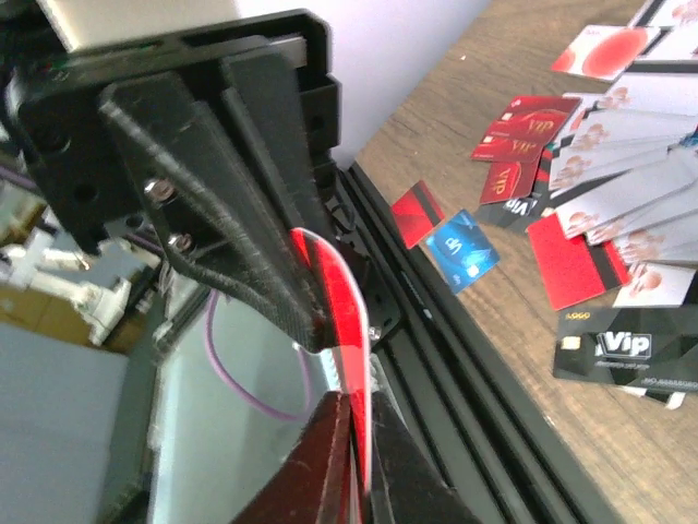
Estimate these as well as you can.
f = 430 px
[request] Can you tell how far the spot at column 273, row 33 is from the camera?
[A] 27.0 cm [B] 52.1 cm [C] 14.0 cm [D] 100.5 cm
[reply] [C] 14.0 cm
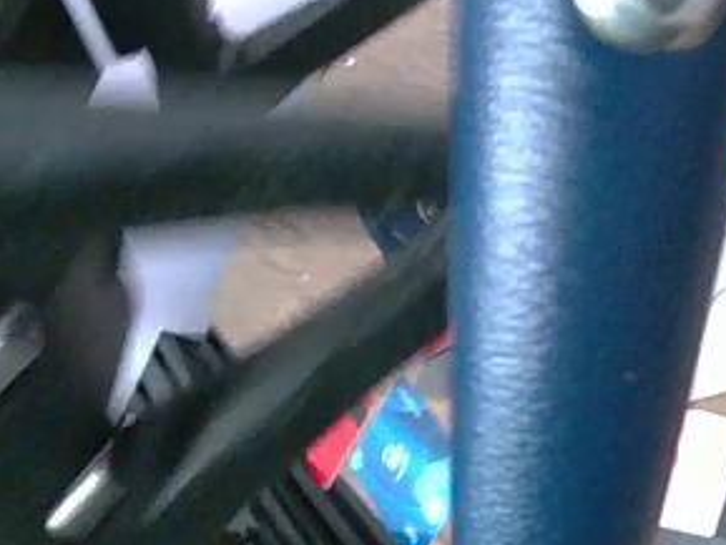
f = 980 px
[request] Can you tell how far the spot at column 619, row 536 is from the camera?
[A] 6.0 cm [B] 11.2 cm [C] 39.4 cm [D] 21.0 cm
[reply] [A] 6.0 cm
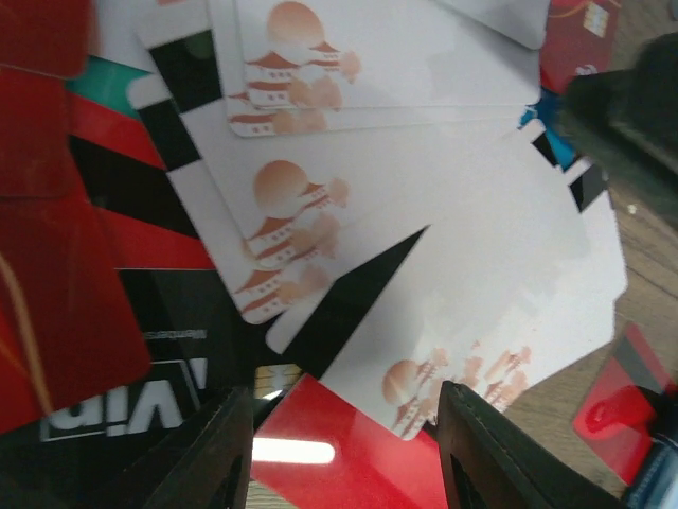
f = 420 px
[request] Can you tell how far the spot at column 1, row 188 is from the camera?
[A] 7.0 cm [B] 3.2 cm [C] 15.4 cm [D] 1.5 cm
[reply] [A] 7.0 cm
